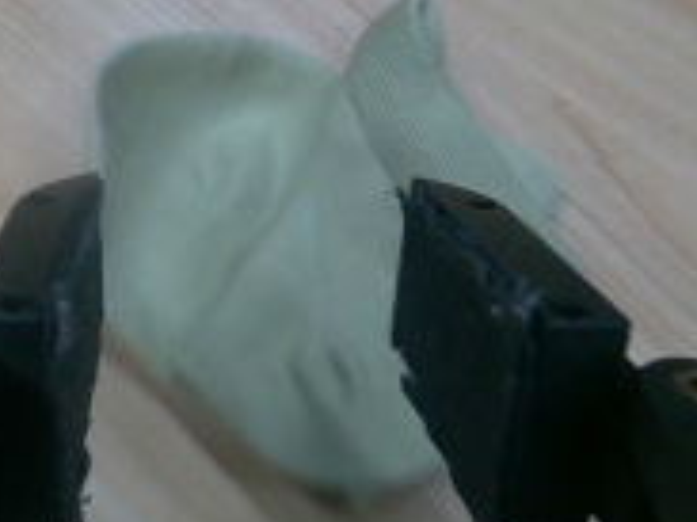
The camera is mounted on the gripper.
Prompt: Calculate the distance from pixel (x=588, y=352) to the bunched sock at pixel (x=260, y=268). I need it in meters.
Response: Approximately 0.098 m.

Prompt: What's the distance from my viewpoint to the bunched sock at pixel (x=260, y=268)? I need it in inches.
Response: Approximately 6.7 in.

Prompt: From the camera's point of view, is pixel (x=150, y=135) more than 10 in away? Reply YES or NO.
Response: NO.

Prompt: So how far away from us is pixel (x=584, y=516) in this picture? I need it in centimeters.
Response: Approximately 8.5 cm.

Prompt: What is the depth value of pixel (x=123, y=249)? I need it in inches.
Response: Approximately 6.5 in.

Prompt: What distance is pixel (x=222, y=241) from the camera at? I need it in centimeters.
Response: Approximately 17.1 cm.

